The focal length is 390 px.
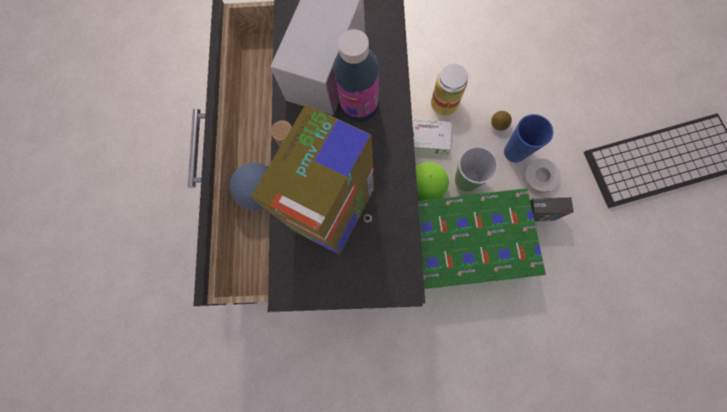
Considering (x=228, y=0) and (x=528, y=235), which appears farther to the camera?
(x=228, y=0)

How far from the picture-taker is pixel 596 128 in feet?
2.80

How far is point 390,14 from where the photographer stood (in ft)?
1.77

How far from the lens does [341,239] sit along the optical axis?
428 millimetres

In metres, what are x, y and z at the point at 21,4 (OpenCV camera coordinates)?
(-0.871, -0.513, 0.989)

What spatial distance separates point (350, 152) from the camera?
31.7 centimetres

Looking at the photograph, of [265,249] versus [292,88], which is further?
[265,249]

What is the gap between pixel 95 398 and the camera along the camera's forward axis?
30.16 inches

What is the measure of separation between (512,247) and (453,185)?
0.630 ft

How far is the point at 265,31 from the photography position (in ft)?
2.08

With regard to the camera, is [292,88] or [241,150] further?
[241,150]

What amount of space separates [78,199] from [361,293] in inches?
29.95

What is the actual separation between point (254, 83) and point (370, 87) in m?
0.27

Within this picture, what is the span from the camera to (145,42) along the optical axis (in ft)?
3.11

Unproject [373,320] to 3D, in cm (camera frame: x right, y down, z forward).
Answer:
(2.0, 23.0, 77.9)

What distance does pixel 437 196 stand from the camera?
77.7 cm

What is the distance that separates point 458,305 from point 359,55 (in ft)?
1.84

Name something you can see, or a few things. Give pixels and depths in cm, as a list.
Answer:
- cup (475, 168): 82.5 cm
- ball (501, 120): 82.3 cm
- box (479, 239): 71.3 cm
- bottle (357, 76): 40.9 cm
